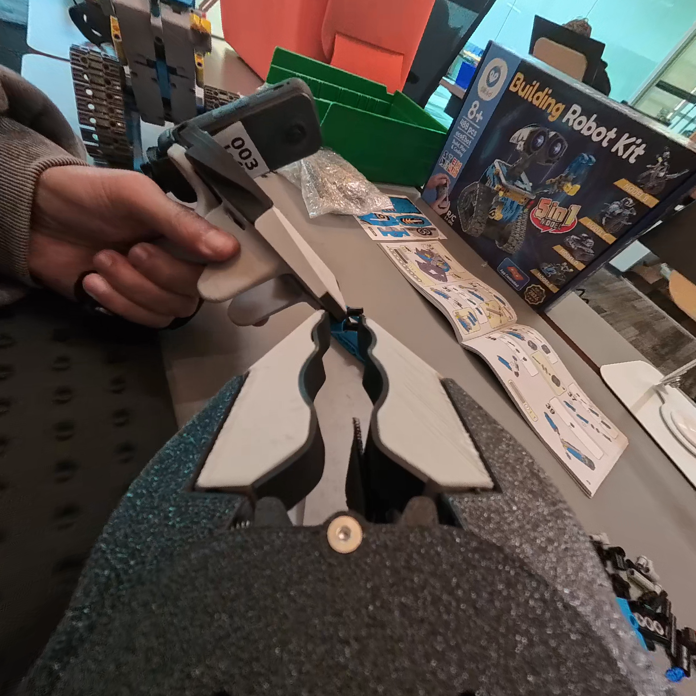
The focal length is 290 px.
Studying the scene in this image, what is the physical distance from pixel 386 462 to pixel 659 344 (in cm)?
338.5

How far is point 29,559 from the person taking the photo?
121mm

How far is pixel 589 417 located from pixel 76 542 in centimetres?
45.1

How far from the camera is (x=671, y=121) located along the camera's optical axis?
2737 millimetres

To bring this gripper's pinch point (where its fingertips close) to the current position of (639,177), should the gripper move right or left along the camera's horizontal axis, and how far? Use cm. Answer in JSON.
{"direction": "right", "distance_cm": 32.1}

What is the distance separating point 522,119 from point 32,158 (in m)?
0.518

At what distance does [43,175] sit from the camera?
0.147 metres

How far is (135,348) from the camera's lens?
0.628 feet

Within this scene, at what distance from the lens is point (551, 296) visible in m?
0.429

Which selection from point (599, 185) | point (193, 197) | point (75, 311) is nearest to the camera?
point (75, 311)

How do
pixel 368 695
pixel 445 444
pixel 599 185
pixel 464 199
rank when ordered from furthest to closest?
pixel 464 199 → pixel 599 185 → pixel 445 444 → pixel 368 695

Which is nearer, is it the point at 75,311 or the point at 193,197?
the point at 75,311

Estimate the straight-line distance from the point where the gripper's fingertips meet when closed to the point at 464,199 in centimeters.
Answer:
47.2

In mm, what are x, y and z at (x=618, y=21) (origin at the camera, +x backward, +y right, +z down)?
(-2718, 2515, -3038)

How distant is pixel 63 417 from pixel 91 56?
350mm

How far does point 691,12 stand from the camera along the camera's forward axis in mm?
2413

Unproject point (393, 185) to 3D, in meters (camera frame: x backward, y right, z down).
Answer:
(-0.576, 0.089, -0.321)

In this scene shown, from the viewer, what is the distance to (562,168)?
376 mm

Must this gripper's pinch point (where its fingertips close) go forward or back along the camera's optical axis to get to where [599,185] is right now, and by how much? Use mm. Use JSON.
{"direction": "forward", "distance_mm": 198}

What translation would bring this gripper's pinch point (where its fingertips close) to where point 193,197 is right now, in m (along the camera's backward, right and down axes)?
(-0.065, -0.114, -0.097)

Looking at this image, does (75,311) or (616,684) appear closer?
(616,684)

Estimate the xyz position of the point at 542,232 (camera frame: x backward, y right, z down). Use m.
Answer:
(-0.416, 0.277, -0.165)

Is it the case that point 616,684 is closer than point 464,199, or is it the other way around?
point 616,684

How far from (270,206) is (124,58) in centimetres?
29.2

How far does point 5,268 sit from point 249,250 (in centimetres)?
14.0

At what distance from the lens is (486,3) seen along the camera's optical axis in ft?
2.854

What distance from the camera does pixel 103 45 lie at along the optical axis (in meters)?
0.488
